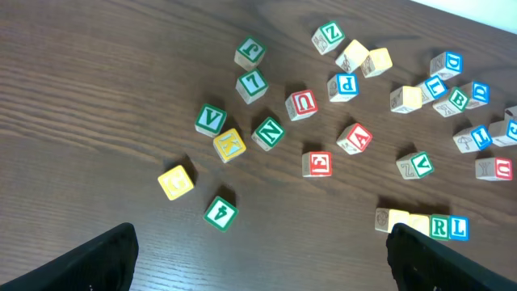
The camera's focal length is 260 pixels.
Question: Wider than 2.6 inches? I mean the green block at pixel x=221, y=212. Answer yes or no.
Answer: No

